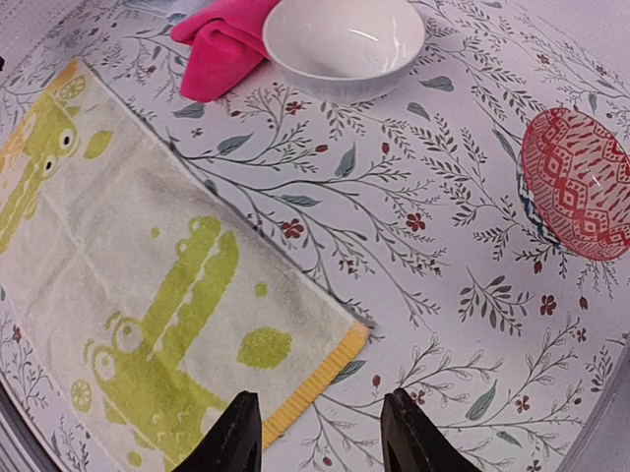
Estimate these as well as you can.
Input: Turn this picture through a full turn: is the red patterned bowl seen at (576, 166) then on the left or right of it?
[a] right
[b] left
Output: [a]
Input: The red patterned bowl seen at (576, 166) would end up on which side, left or right, if the picture were turned through 180°?
[a] left
[b] right
Output: [a]
